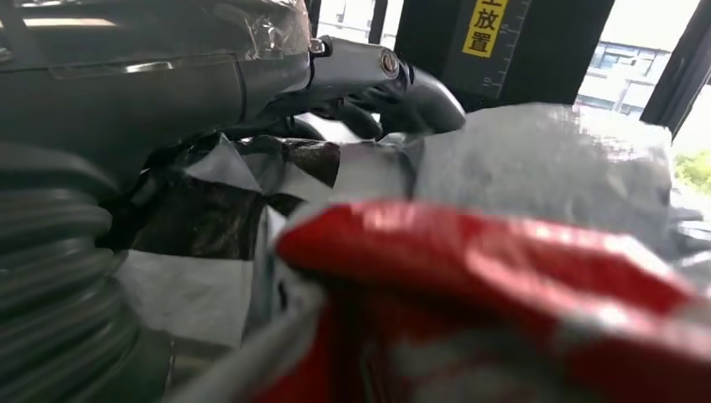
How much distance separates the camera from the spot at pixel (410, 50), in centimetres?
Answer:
28.2 cm.
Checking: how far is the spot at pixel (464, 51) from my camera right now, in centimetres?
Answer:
26.4 cm.
